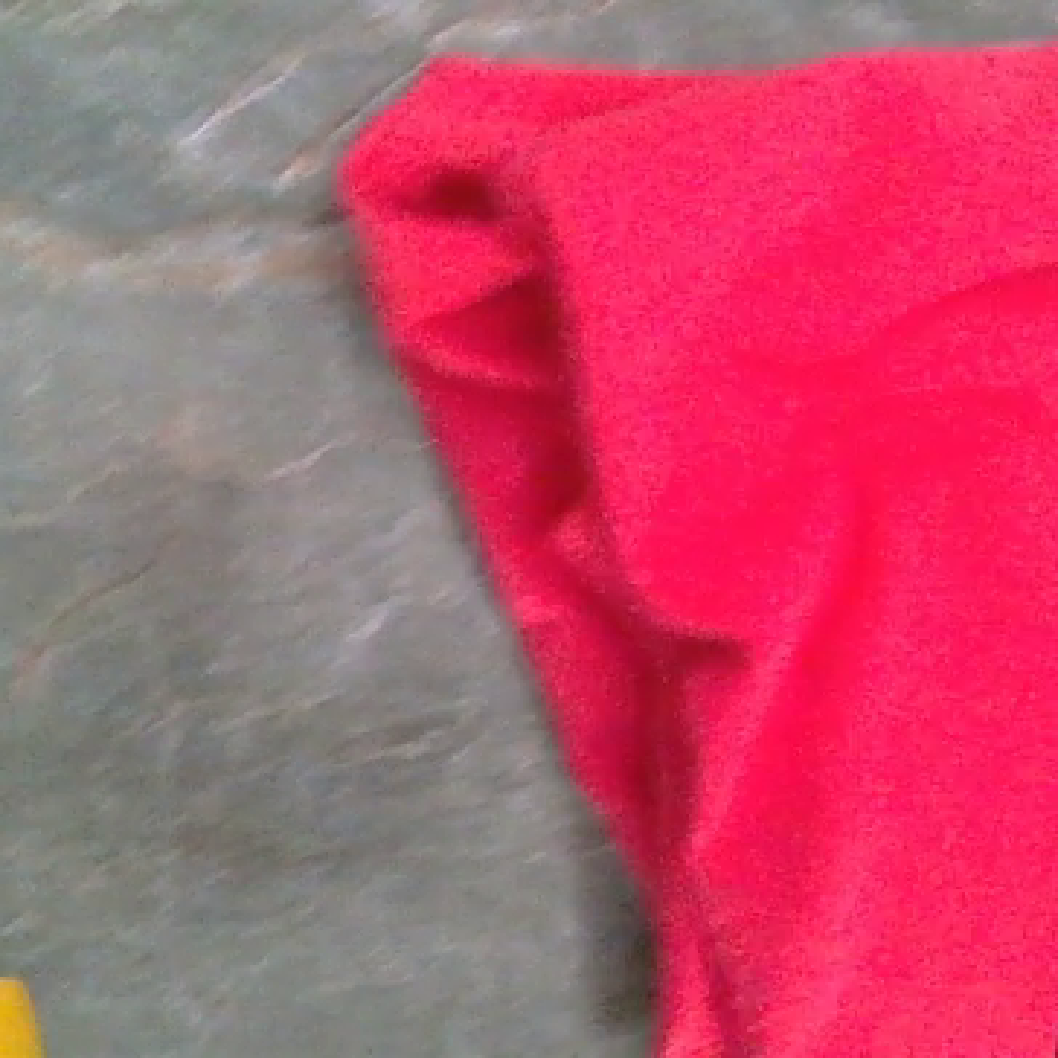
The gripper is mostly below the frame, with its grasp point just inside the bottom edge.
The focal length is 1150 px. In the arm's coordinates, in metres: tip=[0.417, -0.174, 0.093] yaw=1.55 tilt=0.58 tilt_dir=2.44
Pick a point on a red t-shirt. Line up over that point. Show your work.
Red t-shirt: pixel (922, 521)
Where the gripper would land: (351, 821)
Offset right in the image ≈ 0.080 m
Offset up in the image ≈ 0.042 m
Image right, in the arm's axes = (cos(yaw), sin(yaw)) = (cos(1.55), sin(1.55)) = (0.021, 1.000)
Image up, in the arm's axes = (-sin(yaw), cos(yaw)) = (-1.000, 0.021)
Move = offset right × image right + offset up × image up = 0.080 × (0.021, 1.000) + 0.042 × (-1.000, 0.021) = (-0.040, 0.081) m
New position = tip + move = (0.417, -0.174) + (-0.040, 0.081) = (0.377, -0.093) m
Distance to move = √((-0.040)² + 0.081²) = 0.090 m
Lined up already (within 0.02 m)? 0.090 ≥ 0.02, so no
